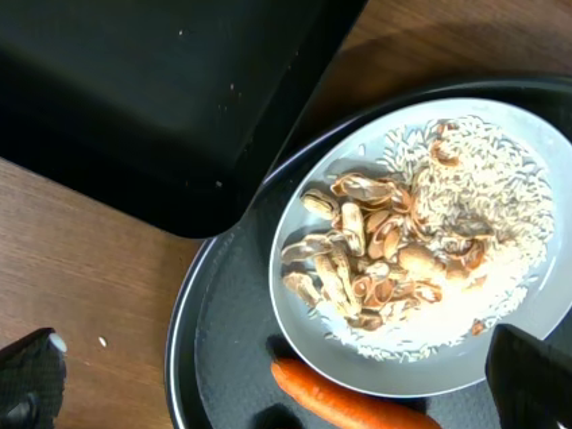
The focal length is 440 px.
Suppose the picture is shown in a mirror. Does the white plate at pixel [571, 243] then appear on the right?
no
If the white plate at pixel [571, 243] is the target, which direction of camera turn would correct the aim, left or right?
right
